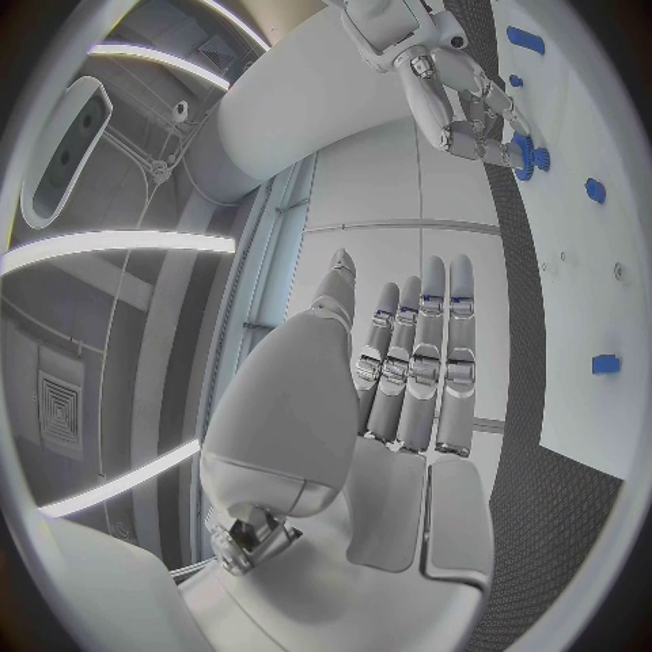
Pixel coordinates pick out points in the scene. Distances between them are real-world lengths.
From point (360, 288) to point (238, 336) it is 125.7 centimeters.
Point (424, 169) lies at roughly 85.0 centimeters from the camera.
The distance between the lens and point (185, 427) is 139.4 centimeters.
Point (245, 300) lies at roughly 164.5 centimeters from the camera.
Comparing how far point (238, 336) and point (360, 288) are from the camera, the farther is point (238, 336).
Point (245, 300) lies at a distance from point (488, 314) of about 182.7 centimeters.
The camera is separated from point (488, 314) by 63.7 centimeters.
